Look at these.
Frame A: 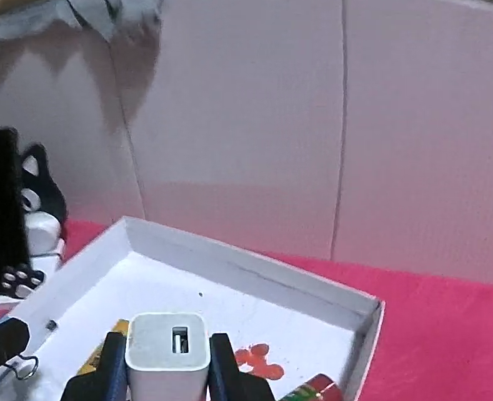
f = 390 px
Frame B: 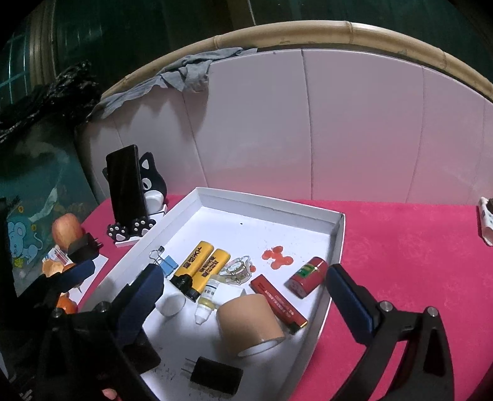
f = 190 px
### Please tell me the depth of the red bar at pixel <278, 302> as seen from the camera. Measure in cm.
17.8

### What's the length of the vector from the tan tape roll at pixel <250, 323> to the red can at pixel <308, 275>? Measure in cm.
8.2

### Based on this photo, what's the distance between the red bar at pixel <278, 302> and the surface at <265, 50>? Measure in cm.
34.2

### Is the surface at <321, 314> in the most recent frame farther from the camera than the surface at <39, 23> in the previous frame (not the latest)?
no

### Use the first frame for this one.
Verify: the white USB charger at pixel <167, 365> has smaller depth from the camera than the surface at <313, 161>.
yes

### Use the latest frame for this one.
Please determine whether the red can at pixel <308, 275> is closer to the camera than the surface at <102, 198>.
yes

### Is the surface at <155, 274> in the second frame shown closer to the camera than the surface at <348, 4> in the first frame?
yes

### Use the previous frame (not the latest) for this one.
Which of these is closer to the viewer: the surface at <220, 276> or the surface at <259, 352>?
surface at <259, 352>

